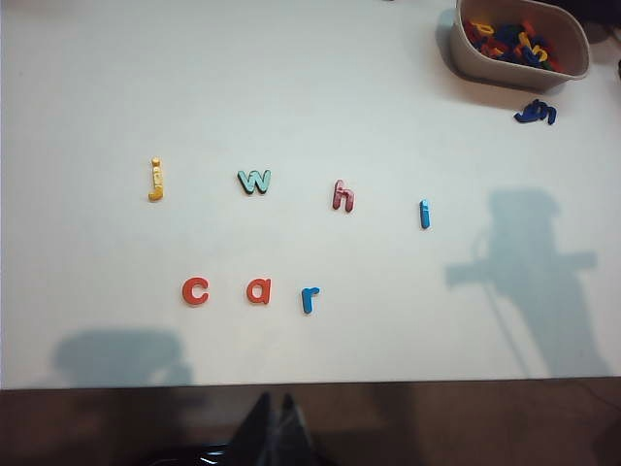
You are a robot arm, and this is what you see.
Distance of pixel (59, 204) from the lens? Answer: roughly 15.5 inches
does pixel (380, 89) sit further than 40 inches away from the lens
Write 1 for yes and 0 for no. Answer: 0
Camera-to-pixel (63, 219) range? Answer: roughly 15.4 inches
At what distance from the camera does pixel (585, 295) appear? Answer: roughly 19.9 inches
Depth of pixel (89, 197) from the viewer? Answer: roughly 15.8 inches
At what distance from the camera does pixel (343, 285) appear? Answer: roughly 17.2 inches
